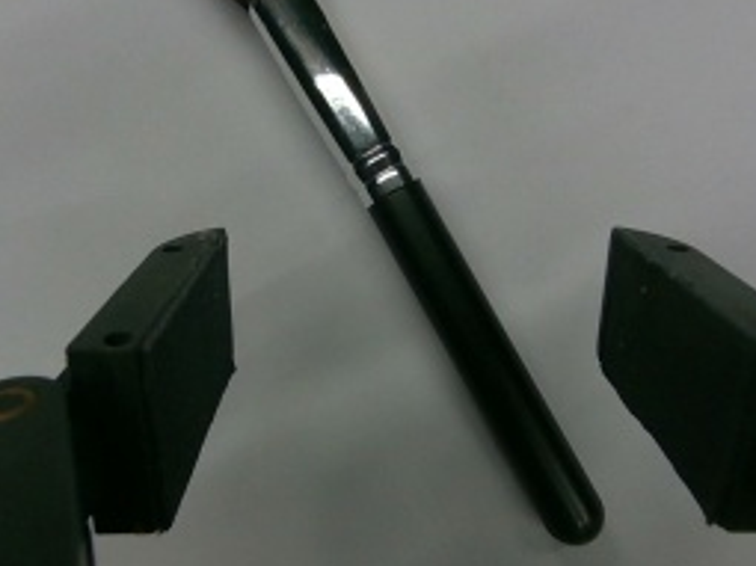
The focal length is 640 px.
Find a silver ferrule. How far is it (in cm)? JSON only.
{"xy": [286, 13], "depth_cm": 12.8}
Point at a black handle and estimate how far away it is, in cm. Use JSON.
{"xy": [532, 443], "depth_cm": 12.2}
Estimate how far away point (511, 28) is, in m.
0.134
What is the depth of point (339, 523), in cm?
12.6
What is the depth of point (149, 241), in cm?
13.1
